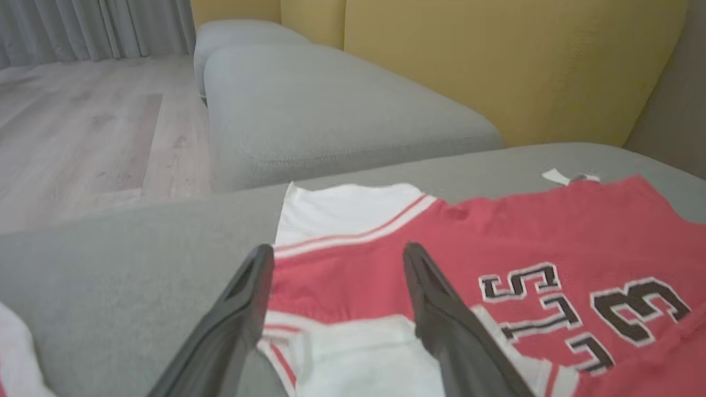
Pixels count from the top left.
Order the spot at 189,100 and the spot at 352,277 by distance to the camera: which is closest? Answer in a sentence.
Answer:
It looks like the spot at 352,277 is nearer.
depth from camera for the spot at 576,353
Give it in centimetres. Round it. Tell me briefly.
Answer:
Estimated at 19 cm.
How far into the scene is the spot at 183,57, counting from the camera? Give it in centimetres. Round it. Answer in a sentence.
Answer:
Its depth is about 288 cm.
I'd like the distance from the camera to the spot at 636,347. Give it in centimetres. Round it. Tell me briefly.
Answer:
Approximately 20 cm.
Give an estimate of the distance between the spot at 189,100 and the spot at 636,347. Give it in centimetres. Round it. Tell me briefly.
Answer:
Roughly 210 cm in a straight line.
